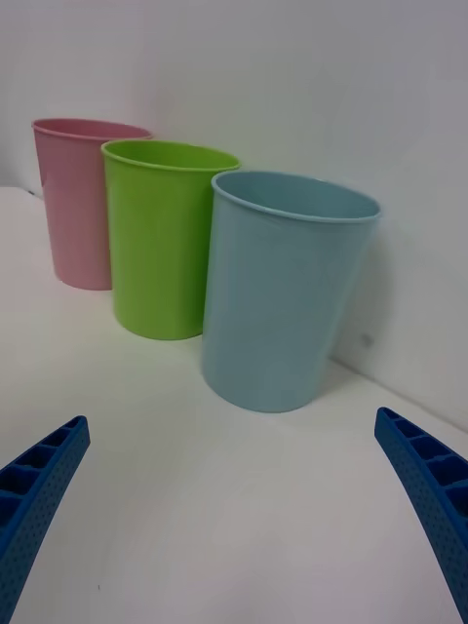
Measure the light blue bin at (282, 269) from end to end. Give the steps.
Actual size ≈ 26.3 cm
Edge pixels: (282, 410), (297, 176)
Size in pixels = √((297 - 282)² + (410 - 176)²) = 234 px
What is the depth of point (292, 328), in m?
0.365
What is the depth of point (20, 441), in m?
0.353
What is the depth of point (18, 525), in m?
0.090
